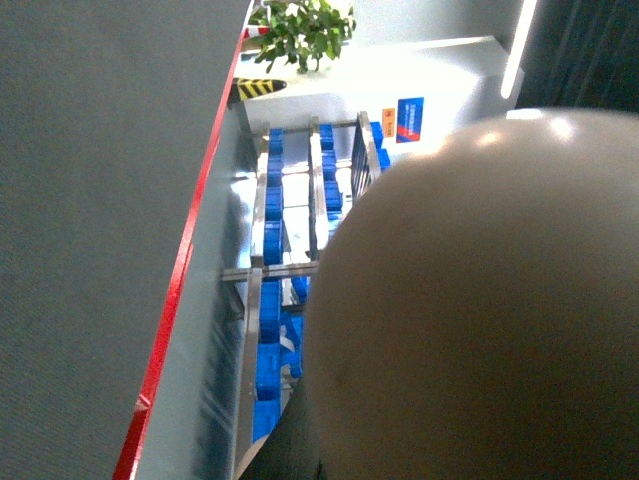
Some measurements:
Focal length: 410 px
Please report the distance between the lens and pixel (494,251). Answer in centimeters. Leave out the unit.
6.1
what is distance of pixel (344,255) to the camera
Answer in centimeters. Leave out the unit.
7.5
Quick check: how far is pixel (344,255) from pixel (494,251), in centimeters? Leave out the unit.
2.7
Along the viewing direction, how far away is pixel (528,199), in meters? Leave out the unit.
0.061
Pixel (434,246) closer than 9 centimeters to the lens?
yes
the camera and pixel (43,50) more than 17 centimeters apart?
yes
